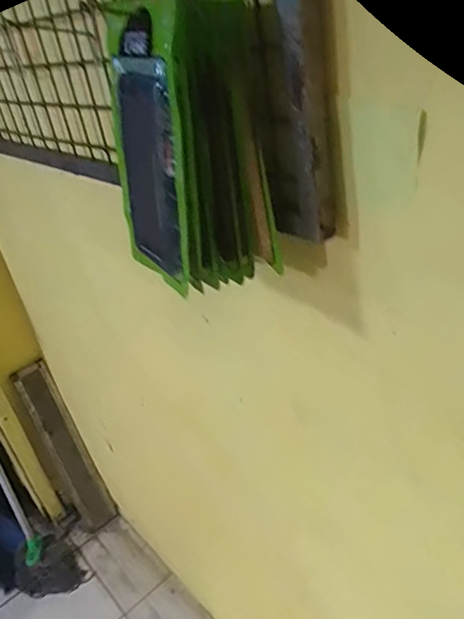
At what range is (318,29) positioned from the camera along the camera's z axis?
14.26 inches

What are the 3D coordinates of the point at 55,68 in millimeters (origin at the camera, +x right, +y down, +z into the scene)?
(-242, -329, 735)

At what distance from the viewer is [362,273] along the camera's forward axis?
444mm

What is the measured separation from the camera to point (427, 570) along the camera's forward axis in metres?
1.038

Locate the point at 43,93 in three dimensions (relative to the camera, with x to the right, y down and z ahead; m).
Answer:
(-0.272, -0.311, 0.773)

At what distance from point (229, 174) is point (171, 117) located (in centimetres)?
6.3

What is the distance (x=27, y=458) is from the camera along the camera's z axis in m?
1.673

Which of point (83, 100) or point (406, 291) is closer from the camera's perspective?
point (406, 291)

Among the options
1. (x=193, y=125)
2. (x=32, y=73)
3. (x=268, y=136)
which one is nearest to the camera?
(x=193, y=125)

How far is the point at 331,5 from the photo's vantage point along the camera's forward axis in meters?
0.354

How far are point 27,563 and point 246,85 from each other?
5.130 ft

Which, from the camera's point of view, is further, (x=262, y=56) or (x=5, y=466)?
(x=5, y=466)

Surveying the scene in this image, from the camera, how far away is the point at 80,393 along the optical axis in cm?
163.6

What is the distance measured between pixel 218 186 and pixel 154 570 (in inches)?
57.86

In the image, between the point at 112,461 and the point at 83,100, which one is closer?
the point at 83,100

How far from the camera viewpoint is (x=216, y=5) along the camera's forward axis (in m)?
0.363

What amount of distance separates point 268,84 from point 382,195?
123mm

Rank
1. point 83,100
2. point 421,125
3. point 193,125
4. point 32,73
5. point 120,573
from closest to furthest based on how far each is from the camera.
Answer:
point 421,125, point 193,125, point 83,100, point 32,73, point 120,573

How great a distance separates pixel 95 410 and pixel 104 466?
17.4 cm

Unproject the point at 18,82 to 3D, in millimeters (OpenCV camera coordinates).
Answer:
(-350, -371, 880)

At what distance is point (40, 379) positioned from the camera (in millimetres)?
1535

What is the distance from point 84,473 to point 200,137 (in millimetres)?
1478

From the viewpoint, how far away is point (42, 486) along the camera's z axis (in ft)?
5.643
